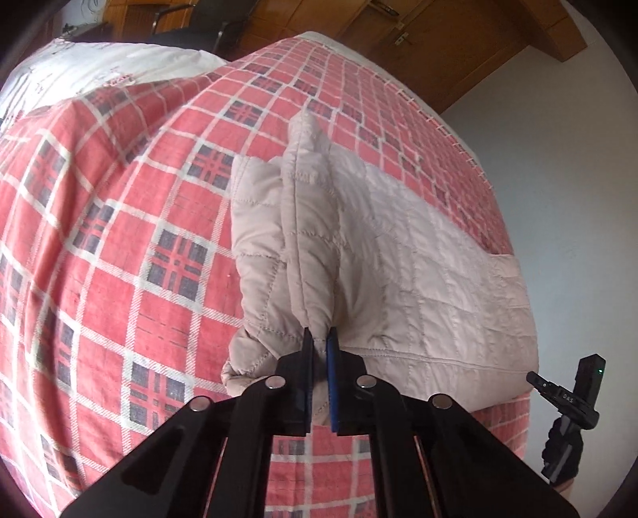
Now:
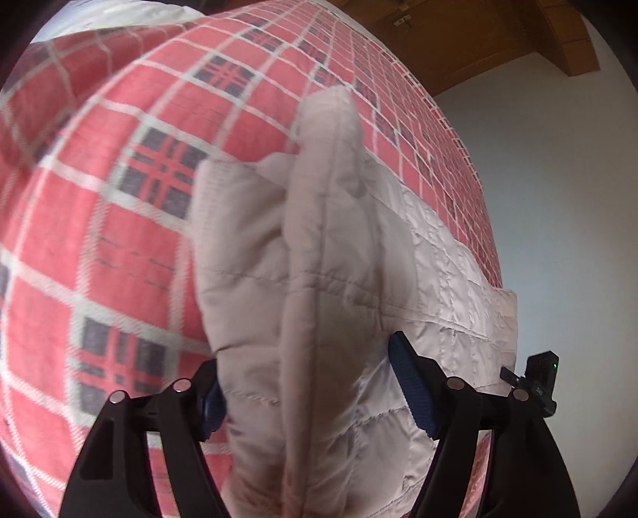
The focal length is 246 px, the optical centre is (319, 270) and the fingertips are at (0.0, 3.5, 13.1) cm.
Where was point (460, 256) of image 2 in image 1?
[431, 212]
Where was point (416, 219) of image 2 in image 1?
[375, 180]
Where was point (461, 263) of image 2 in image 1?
[431, 216]
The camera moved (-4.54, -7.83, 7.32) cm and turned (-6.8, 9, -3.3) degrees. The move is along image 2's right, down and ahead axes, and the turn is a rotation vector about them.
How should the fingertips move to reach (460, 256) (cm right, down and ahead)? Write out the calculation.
In image 1: (431, 212)
Lens distortion: too large to triangulate
Estimated depth ≈ 22.3 cm
Right of the camera ≈ 14.6 cm
Down from the camera ≈ -1.4 cm
From the fingertips = (right, down, depth) - fingertips = (14.6, -1.4, 22.3) - (0.0, 3.5, 13.1) = (14.6, -4.9, 9.2) cm
Between the fingers? no
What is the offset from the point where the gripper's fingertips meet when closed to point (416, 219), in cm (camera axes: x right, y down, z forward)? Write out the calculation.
In image 1: (375, 180)
Lens distortion: small
Corrected for the turn = (375, 180) rotated by (6.8, -9, 3.3) degrees = (343, 150)
Disparity in x = 343 - 416 = -73 px
Pixels from centre = 343 - 319 = 24 px
Depth = (focal length × move right - pixels from centre × move ahead) / disparity = (246 × (-4.54) - 24 × 7.32) / (-73) = (-1116.84 - 175.68) / (-73) = -1292.52 / (-73) = 17.7 cm
Right of the camera ≈ 7.5 cm
Down from the camera ≈ -4.0 cm
From the fingertips = (right, down, depth) - fingertips = (7.5, -4.0, 17.7) - (0.0, 3.5, 13.1) = (7.5, -7.5, 4.6) cm
Between the fingers? no
